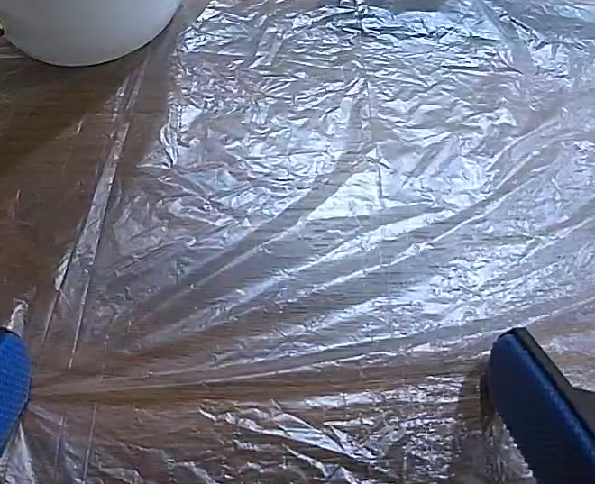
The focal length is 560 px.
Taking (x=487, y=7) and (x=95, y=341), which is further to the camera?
(x=487, y=7)

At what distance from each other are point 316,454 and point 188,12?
5.57 inches

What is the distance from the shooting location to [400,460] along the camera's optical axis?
0.11 m

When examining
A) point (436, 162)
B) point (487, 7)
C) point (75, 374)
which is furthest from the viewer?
point (487, 7)

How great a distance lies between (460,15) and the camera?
0.18m

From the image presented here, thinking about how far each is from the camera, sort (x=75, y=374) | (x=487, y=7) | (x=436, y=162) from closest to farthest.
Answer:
(x=75, y=374)
(x=436, y=162)
(x=487, y=7)

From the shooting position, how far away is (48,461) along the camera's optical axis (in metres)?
0.10

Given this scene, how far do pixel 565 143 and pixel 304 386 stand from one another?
10.5 centimetres

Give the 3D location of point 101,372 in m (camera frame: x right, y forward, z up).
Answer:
(-0.041, 0.111, -0.029)

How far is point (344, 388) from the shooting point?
114 millimetres

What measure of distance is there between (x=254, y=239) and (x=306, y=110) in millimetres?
44

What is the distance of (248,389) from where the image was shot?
112 millimetres

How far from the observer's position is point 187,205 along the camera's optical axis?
13.3 centimetres

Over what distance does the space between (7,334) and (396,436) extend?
0.08 m

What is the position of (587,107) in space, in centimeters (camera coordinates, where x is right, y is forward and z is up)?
(9.6, 16.1, 4.2)

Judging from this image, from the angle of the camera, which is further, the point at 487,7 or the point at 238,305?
the point at 487,7

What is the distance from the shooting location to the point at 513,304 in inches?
4.93

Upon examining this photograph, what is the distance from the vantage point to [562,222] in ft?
0.45

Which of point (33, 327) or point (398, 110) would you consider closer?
point (33, 327)

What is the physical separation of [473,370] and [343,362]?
2.9cm

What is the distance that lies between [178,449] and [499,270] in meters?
0.08

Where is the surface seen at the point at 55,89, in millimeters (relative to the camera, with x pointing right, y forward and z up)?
(-72, 151, 45)

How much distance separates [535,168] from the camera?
146mm
